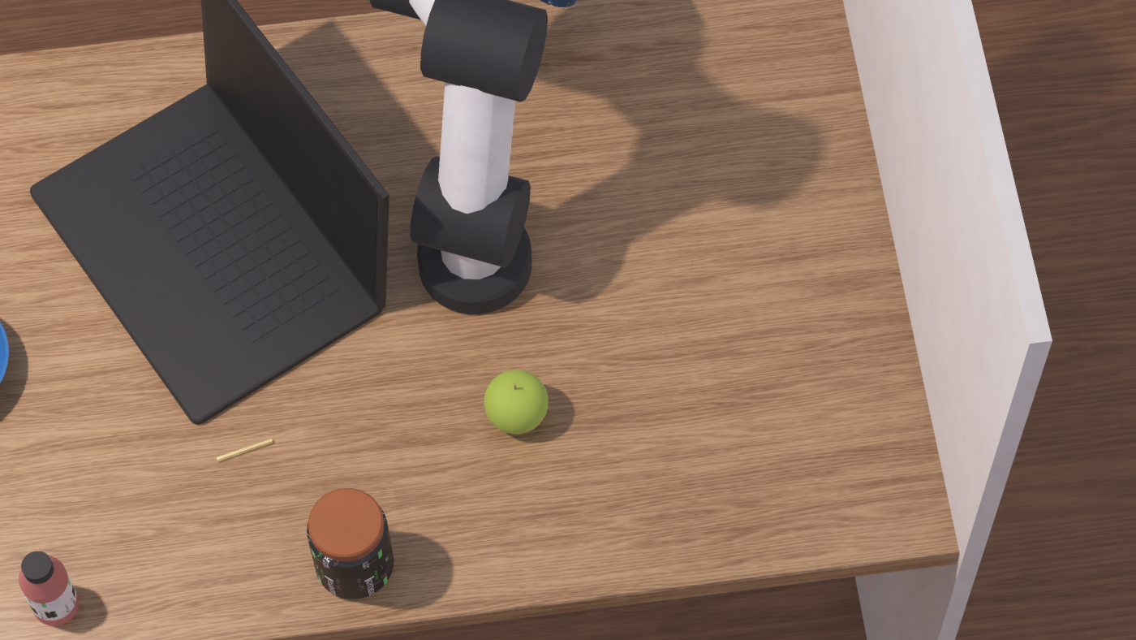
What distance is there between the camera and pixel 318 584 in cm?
273.3

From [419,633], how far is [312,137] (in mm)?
925

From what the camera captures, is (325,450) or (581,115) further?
(581,115)

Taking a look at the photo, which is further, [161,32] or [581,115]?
[161,32]

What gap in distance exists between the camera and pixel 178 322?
2861 millimetres

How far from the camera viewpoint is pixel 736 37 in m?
3.04

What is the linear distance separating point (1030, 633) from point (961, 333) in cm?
98.2

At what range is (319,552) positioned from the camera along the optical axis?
2647mm

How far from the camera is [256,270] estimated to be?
2.89m

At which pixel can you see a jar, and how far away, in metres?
(350, 543), 2.633 metres

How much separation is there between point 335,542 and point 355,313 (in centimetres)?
32.3

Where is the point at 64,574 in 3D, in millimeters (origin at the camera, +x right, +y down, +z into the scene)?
(-503, 254, 2660)

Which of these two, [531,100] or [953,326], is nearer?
[953,326]

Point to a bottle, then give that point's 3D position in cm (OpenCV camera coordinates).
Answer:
(48, 589), at (-51.6, 26.7, 264.6)

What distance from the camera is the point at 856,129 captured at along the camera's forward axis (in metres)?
2.98

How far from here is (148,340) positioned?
285.2cm

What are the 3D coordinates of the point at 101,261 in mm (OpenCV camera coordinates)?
(-507, -64, 2897)

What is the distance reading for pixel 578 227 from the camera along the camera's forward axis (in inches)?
115.10

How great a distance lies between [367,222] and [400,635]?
2.902 ft
